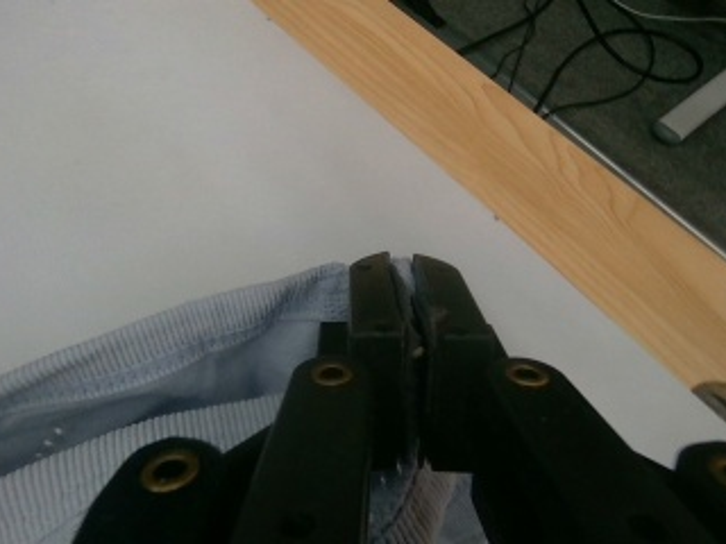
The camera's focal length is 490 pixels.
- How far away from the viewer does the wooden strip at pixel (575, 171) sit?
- 12.2in
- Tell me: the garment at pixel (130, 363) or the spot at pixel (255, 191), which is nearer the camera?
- The garment at pixel (130, 363)
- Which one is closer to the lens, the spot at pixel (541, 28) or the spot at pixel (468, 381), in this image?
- The spot at pixel (468, 381)
